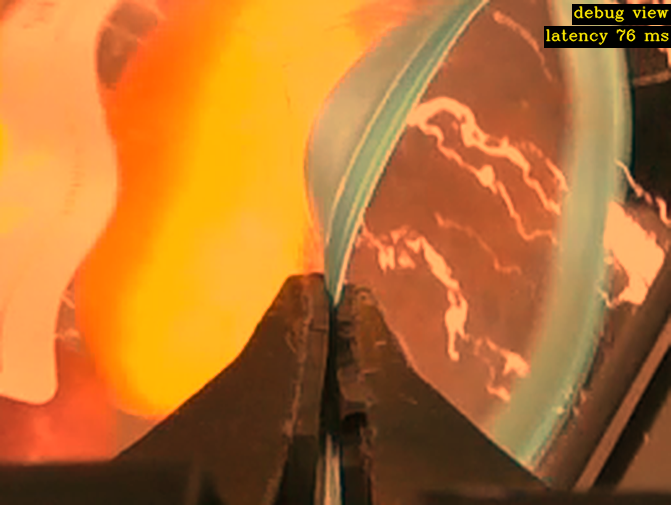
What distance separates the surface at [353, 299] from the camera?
133 millimetres or so.
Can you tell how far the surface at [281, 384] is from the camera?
101 millimetres from the camera.
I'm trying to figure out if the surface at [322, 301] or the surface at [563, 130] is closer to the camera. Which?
Looks like the surface at [322, 301].
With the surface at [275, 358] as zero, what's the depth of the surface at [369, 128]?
The surface at [369, 128] sits 36 millimetres further back.
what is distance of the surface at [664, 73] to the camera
Its depth is about 433 millimetres.
